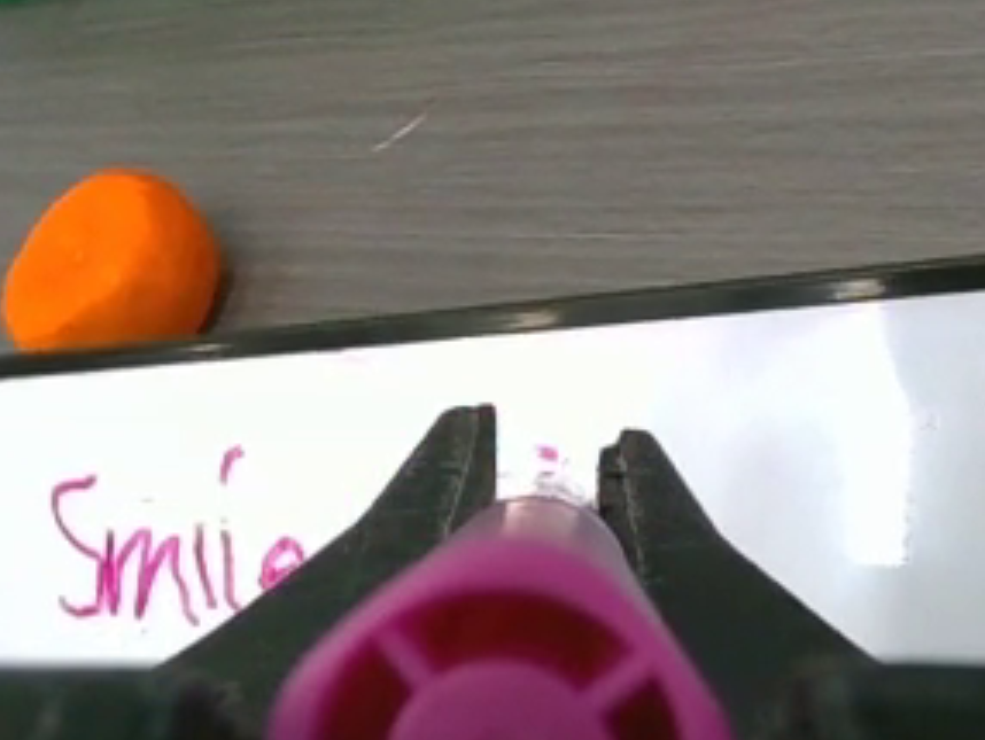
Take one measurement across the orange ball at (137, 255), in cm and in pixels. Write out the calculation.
Real size: about 8.0 cm
Opposite edges: (11, 266), (217, 249)
Size in the image = sqrt((217 - 11)^2 + (266 - 249)^2) = 207 px
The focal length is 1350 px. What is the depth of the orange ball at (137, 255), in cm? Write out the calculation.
Depth = focal length * real size / size in the image = 1350 * 8.0 / 207 = 52.2 cm
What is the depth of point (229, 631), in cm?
8.8
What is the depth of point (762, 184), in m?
0.427
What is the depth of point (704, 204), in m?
0.435
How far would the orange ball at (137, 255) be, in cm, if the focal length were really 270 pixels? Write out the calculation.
Depth = focal length * real size / size in the image = 270 * 8.0 / 207 = 10.4 cm
